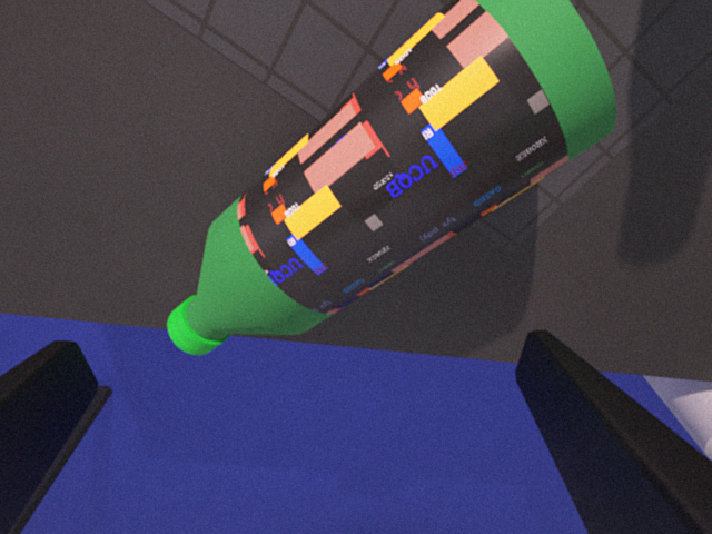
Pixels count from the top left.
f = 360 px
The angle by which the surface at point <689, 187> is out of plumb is 90°.
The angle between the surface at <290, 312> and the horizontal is 13°.
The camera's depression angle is 55°.
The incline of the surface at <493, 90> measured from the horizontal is 22°.
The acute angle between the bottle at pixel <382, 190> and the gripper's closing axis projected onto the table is 41°.
